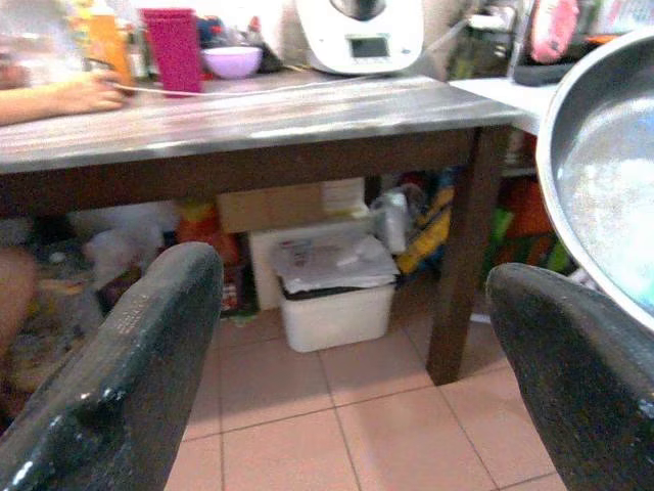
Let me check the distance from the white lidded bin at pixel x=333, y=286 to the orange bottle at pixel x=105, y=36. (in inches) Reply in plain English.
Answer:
Straight line: 28.3 inches.
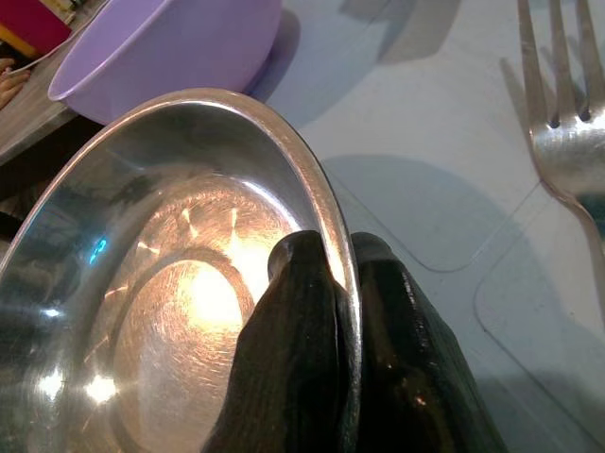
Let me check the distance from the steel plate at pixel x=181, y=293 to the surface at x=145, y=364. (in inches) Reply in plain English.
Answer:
Straight line: 1.1 inches.
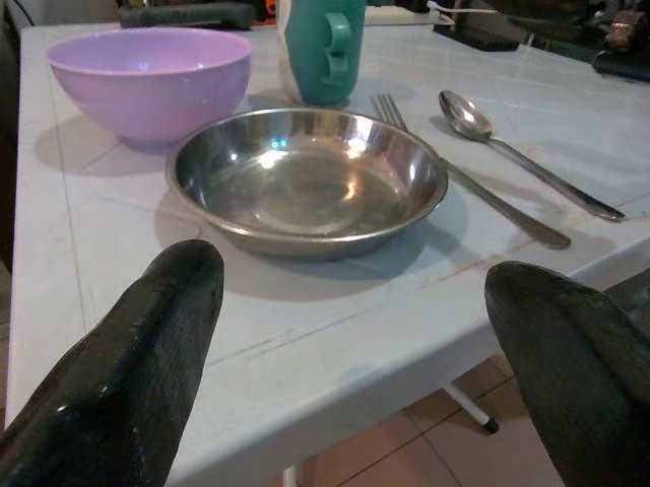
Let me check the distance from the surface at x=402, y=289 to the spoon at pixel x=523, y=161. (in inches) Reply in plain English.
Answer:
Straight line: 7.6 inches.
